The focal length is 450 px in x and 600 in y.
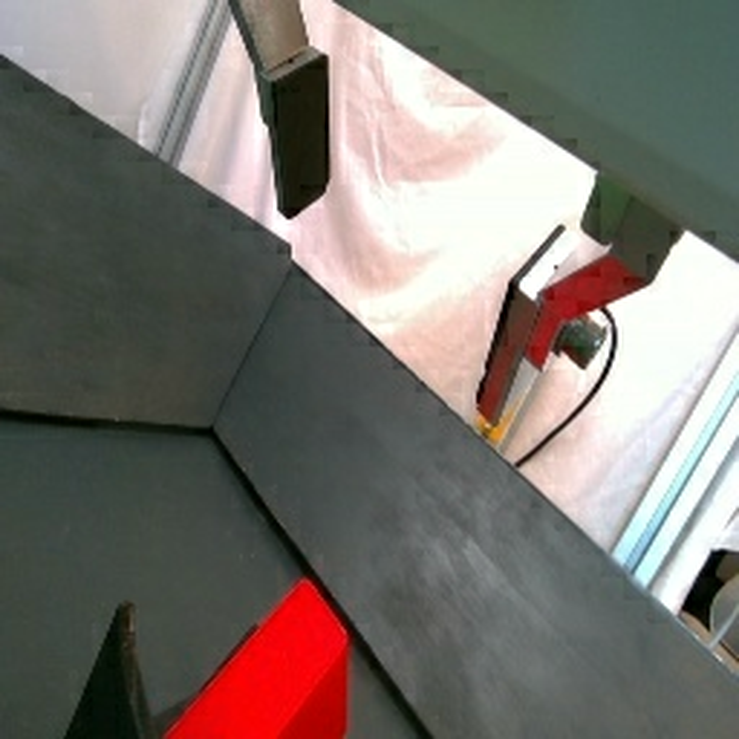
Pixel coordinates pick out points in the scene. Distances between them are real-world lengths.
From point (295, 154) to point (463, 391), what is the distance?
0.48 meters

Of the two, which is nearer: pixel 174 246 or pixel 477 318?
pixel 174 246

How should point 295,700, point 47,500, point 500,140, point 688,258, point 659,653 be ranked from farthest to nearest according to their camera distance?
point 500,140 > point 688,258 > point 659,653 > point 47,500 > point 295,700

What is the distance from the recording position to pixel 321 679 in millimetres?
150

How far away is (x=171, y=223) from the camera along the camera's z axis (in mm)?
457

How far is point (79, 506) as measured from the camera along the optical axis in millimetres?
306

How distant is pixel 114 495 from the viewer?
0.33m

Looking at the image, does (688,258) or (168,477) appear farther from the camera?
(688,258)

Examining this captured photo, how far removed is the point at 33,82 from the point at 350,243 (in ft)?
1.49

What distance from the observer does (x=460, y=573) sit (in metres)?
0.40

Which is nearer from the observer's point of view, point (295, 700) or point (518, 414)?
point (295, 700)

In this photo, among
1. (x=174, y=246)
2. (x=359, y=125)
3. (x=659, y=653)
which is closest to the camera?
(x=659, y=653)

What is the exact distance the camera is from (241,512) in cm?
41.4

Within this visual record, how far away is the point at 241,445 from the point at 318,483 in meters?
0.09

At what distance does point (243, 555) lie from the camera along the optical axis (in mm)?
372

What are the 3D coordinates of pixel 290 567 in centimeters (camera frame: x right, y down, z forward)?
(-6.2, 12.9, 39.8)

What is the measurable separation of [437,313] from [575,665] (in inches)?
14.28

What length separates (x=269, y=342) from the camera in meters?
0.54

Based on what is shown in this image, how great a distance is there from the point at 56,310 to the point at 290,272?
30.6 cm

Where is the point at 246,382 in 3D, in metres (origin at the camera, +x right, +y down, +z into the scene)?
(-0.128, 0.008, 0.507)

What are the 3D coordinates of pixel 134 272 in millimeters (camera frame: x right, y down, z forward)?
(-210, -70, 416)

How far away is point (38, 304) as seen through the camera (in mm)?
344

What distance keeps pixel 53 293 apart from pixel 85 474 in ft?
0.37
